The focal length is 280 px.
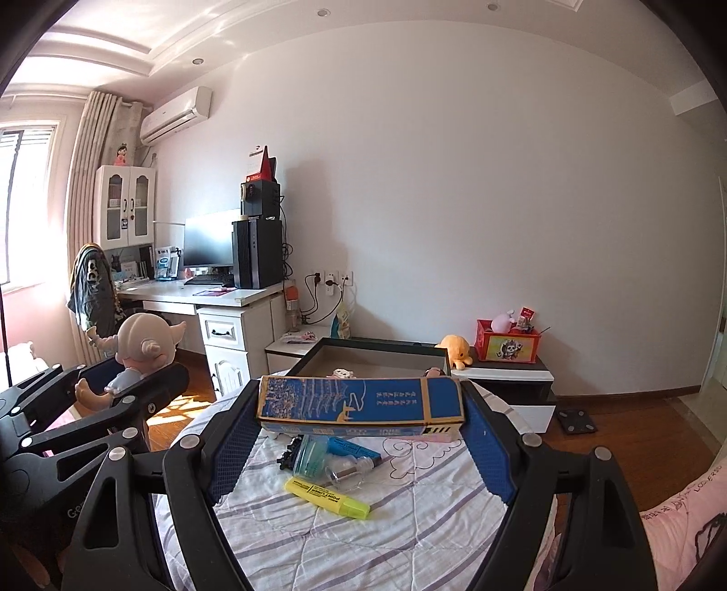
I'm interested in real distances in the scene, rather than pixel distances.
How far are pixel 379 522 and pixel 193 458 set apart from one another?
27.1cm

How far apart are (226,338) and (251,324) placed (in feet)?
0.48

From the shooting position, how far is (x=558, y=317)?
1364 millimetres

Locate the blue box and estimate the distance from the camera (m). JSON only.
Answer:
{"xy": [361, 405], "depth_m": 0.096}

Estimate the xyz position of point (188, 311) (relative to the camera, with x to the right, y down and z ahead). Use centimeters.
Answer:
(-89.6, -0.2, 128.6)

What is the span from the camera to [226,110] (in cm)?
154.5

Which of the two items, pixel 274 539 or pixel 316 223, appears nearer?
pixel 274 539

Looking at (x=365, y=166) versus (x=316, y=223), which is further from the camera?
(x=316, y=223)

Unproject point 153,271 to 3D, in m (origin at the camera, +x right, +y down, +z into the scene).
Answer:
(-1.820, -0.354, 1.988)

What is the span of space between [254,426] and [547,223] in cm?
171.0

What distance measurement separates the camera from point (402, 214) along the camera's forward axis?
1466 millimetres

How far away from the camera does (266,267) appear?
1.46 meters

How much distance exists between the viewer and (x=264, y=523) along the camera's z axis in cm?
22.8

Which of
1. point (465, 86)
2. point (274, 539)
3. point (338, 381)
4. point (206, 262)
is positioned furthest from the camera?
point (206, 262)

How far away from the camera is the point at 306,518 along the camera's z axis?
243 mm

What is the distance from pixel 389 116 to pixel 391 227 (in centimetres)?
69.0

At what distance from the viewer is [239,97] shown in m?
1.50

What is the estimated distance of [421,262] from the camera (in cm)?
150.3
